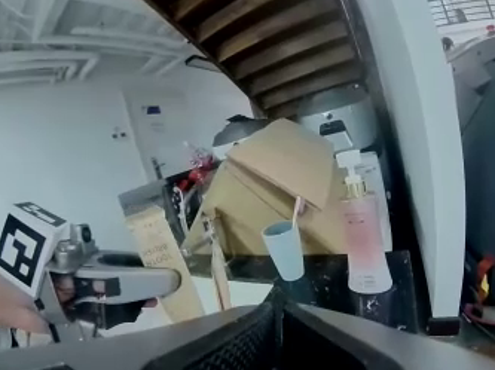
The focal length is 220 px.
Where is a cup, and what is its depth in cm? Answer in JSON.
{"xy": [283, 237], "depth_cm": 45.1}
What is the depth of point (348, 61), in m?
2.035
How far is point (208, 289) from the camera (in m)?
0.562
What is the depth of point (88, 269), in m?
0.168
